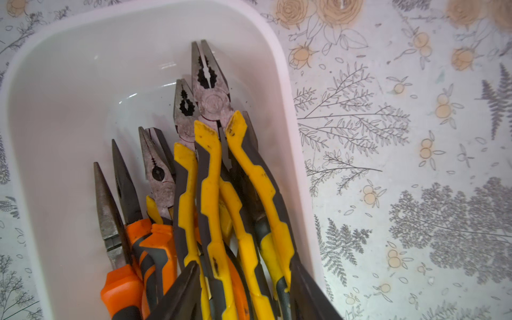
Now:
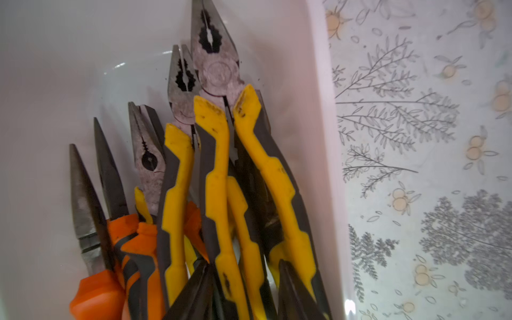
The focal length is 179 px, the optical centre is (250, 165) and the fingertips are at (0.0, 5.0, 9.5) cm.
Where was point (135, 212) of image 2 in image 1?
[147, 216]
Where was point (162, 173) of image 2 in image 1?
[169, 182]
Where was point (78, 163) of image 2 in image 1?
[100, 177]
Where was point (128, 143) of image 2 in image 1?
[139, 159]
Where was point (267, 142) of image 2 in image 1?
[253, 154]
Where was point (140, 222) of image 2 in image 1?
[153, 223]
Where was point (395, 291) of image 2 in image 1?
[372, 274]
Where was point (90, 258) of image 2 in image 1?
[114, 255]
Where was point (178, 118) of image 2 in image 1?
[183, 137]
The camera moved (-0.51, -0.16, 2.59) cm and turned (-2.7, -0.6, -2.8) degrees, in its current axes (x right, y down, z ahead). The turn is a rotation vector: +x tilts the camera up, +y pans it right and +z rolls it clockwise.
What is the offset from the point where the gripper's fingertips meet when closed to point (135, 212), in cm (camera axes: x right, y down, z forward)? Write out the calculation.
Match in image 1: (147, 216)
Lens distortion: small
With the camera's turn undone = (147, 216) rotated by (2.7, 0.6, 2.8) degrees = (149, 202)
Parallax in x = 149 - 135 = 14 px
Pixels from centre = 149 - 250 = -101 px
Depth = (focal length · move right - pixels from centre · move ahead) / parallax = (179 · (-0.51) - (-101) · 2.59) / 14 = (-91.29 - (-261.59)) / 14 = 170.3 / 14 = 12.2 cm
Right of the camera ≈ -7.8 cm
Down from the camera ≈ 2.9 cm
Offset = (right, down, depth) - fingertips = (-7.8, 2.9, 12.2) - (0.0, 5.0, 9.5) = (-7.8, -2.1, 2.7) cm
Between the fingers? no
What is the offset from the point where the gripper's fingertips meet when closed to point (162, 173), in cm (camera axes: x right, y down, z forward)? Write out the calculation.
Match in image 1: (169, 182)
Lens distortion: small
With the camera's turn undone = (169, 182) rotated by (2.7, 0.6, 2.8) degrees = (171, 170)
Parallax in x = 171 - 162 = 9 px, too small to triangulate
Estimated depth ≈ 10.8 cm
Right of the camera = (x - centre x) · depth / focal length = (162 - 250) · 10.8 / 179 = -5.3 cm
Down from the camera = (y - centre y) · depth / focal length = (173 - 165) · 10.8 / 179 = 0.5 cm
Offset = (right, down, depth) - fingertips = (-5.3, 0.5, 10.8) - (0.0, 5.0, 9.5) = (-5.3, -4.5, 1.3) cm
Between the fingers? no
